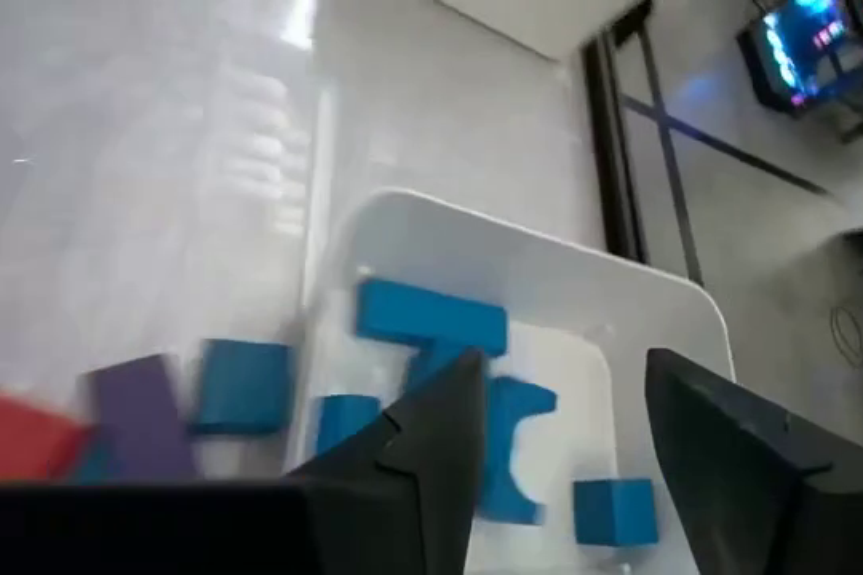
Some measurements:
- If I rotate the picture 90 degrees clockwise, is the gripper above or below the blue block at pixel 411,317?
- Below.
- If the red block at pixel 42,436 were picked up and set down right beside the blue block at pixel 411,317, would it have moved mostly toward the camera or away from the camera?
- Away from the camera.
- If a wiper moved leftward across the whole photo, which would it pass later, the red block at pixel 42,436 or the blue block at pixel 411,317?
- The red block.
